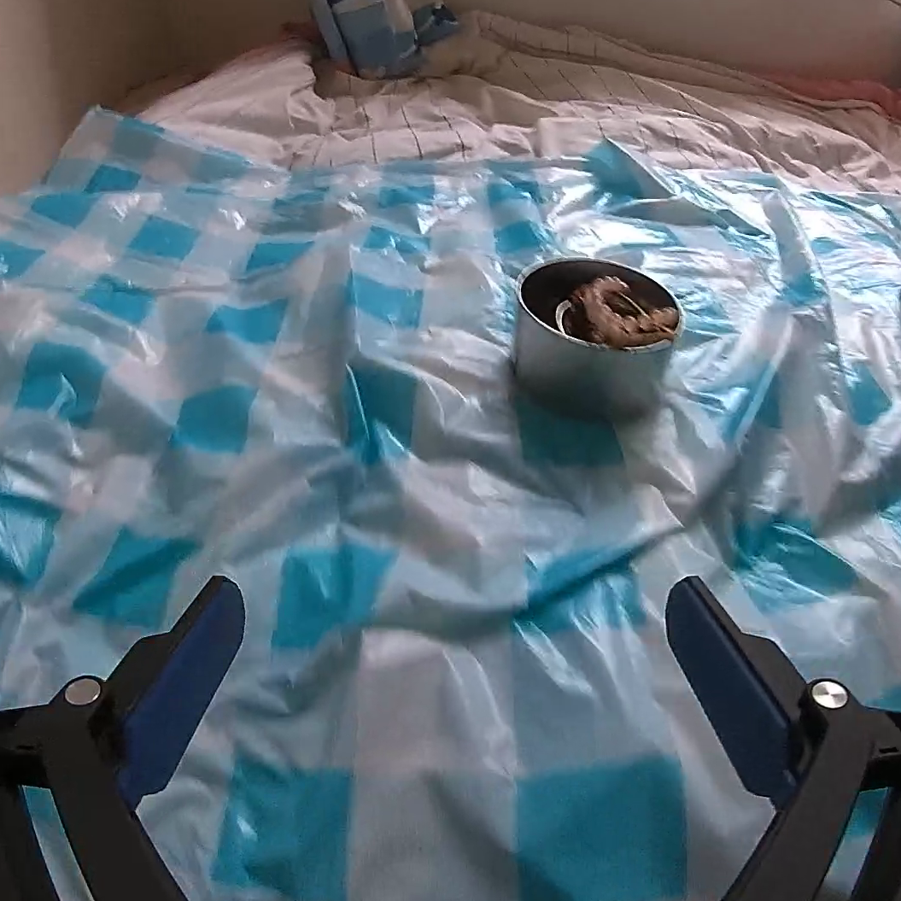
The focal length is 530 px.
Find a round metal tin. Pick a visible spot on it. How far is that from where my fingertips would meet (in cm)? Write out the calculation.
Where the fingertips would meet: at (449, 572), depth ≈ 13.1 cm
Round metal tin: at (593, 356), depth ≈ 25.2 cm
Ahead = object depth - fingertip depth = 25.2 - 13.1 = 12.1 cm
Right of the fingertips ≈ 7.1 cm
Down from the fingertips ≈ -7.4 cm
Straight-line distance = sqrt(ahead^2 + right^2 + down^2) = sqrt(12.1^2 + 7.1^2 + (-7.4)^2) = 15.9 cm
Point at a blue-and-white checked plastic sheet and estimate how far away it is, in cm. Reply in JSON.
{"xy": [113, 409], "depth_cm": 26.1}
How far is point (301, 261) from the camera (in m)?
0.399
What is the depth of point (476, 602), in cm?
19.9
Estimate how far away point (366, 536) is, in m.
0.233
